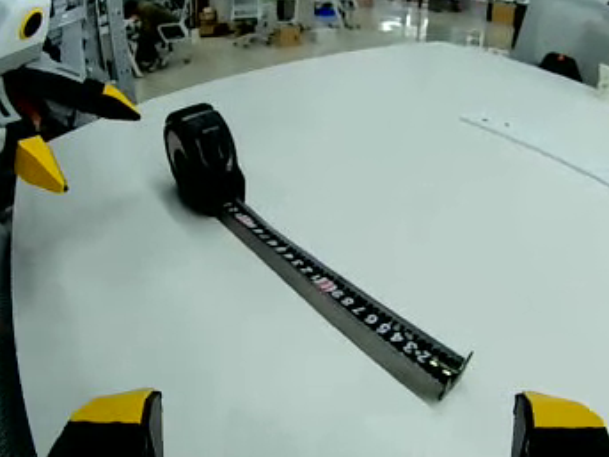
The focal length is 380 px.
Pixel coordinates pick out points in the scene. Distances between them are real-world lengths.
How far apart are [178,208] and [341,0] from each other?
5.219m

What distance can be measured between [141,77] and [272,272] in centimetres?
382.4

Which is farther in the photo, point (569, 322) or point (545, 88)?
point (545, 88)

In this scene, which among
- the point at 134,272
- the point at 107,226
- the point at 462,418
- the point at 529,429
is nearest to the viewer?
the point at 529,429

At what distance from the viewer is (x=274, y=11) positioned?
4094mm

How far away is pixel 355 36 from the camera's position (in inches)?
164.07

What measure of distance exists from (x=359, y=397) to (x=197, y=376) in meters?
0.092

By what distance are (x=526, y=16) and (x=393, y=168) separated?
103.4cm

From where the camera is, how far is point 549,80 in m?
0.728

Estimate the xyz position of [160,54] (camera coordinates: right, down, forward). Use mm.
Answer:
(-1628, -1883, 3619)

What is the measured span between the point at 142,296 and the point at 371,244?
0.175 m

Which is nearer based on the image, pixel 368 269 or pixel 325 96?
pixel 368 269

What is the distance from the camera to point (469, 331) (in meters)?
0.215

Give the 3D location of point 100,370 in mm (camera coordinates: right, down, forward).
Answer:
(-129, 89, 199)

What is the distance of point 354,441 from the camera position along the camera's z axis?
0.166 metres

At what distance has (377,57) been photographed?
79.6 centimetres

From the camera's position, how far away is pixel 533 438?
3.06 inches

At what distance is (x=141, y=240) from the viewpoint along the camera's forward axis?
0.298 m

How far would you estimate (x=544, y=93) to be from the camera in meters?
0.629

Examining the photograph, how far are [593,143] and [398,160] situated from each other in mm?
350

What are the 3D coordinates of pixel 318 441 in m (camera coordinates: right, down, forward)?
(0.005, 0.107, 0.168)

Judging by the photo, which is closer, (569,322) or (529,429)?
(529,429)

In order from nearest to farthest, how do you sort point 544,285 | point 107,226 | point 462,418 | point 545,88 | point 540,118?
point 462,418 → point 544,285 → point 107,226 → point 540,118 → point 545,88
